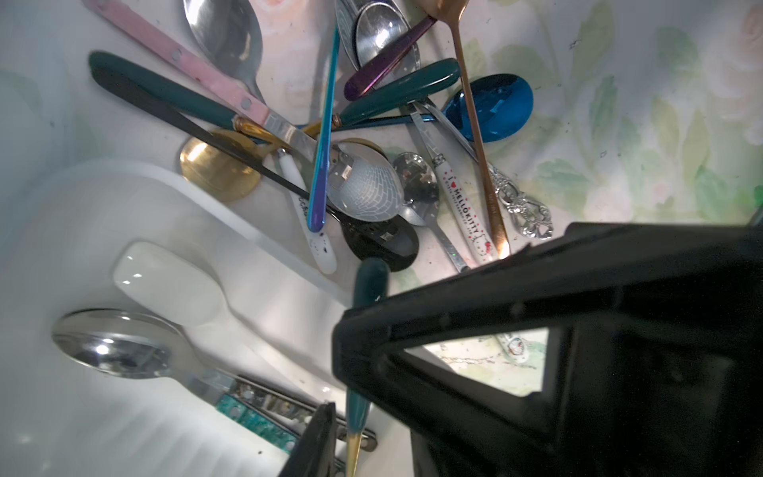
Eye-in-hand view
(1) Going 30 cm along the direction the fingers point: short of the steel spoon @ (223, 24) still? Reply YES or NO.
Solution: NO
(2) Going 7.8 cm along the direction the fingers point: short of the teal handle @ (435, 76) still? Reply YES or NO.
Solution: YES
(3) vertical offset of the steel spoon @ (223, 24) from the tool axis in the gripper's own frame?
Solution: up 13.1 cm
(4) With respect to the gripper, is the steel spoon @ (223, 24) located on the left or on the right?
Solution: left
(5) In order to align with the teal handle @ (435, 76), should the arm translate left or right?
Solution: right
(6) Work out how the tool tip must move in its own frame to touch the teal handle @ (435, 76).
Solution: right 3.8 cm / up 10.4 cm / forward 13.3 cm
